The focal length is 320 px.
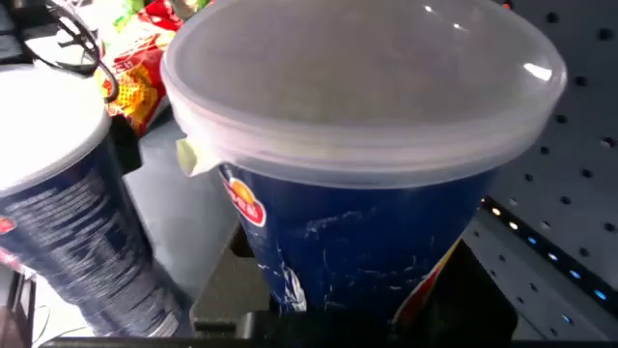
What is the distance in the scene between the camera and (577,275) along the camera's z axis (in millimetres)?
200

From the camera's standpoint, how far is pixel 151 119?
44.7cm

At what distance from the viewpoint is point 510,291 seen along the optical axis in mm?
250

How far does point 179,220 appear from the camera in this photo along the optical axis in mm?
325

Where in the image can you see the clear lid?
[367,87]

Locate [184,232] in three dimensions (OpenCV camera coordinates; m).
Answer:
(-0.121, 0.059, 0.315)

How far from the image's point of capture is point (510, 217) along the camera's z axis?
230mm

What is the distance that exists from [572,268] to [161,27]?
504 mm

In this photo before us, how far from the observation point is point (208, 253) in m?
0.299

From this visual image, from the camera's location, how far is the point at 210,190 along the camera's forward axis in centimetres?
34.9

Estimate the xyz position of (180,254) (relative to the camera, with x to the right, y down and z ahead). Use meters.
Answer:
(-0.120, 0.078, 0.301)

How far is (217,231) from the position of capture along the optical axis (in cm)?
31.4
